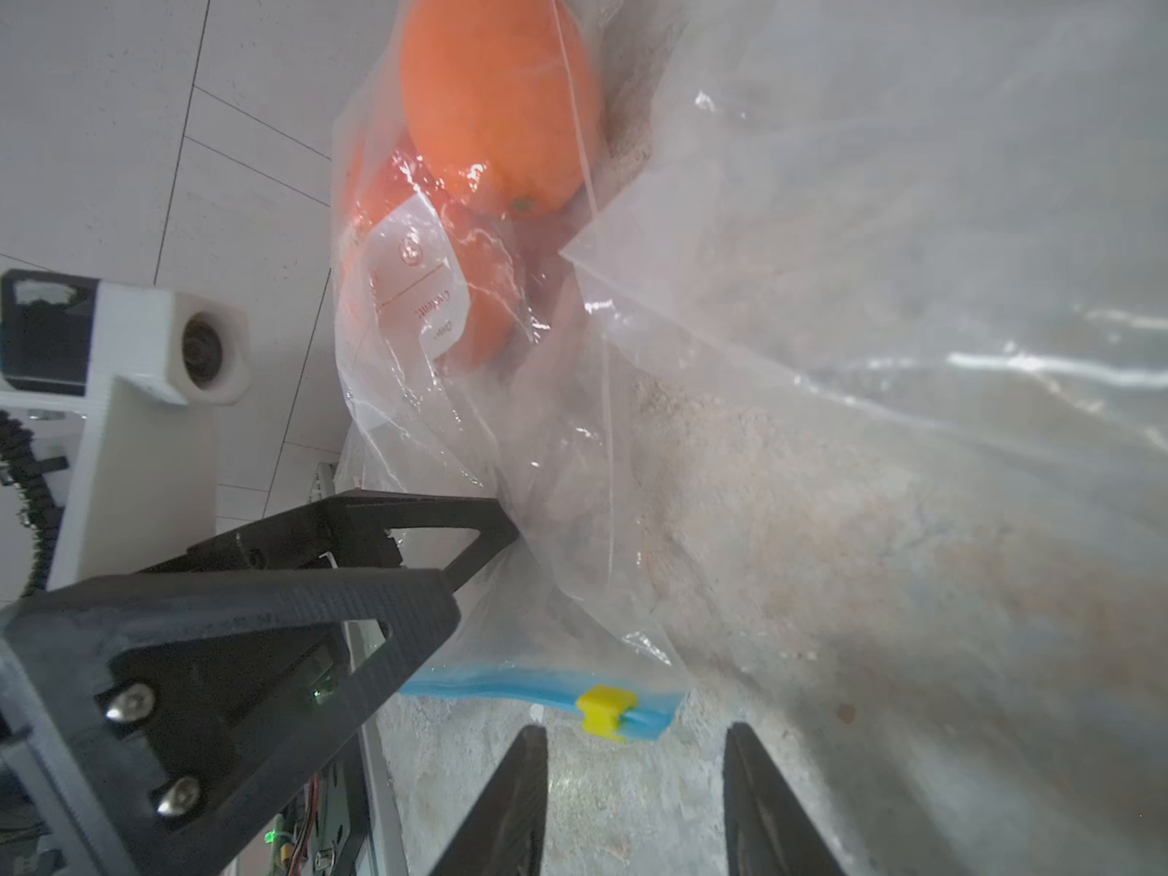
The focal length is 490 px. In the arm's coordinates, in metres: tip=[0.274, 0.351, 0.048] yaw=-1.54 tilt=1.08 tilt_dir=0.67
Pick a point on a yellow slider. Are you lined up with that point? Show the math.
Yellow slider: at (605, 712)
Going straight down, the gripper lands at: (758, 714)
Error right in the image ~ -0.029 m
Error up in the image ~ 0.000 m
Image right, in the arm's axes = (cos(yaw), sin(yaw)) = (cos(-1.54), sin(-1.54)) = (0.031, -1.000)
Image up, in the arm's axes = (-sin(yaw), cos(yaw)) = (1.000, 0.031)
Move = error right * image right + error up * image up = -0.029 * (0.031, -1.000) + 0.000 * (1.000, 0.031) = (-0.001, 0.029) m
New position = tip + move = (0.274, 0.351) + (-0.001, 0.029) = (0.273, 0.380) m
Length of the move = sqrt((-0.001)**2 + 0.029**2) = 0.029 m
Lined up (within 0.02 m)? 0.029 >= 0.02, so no
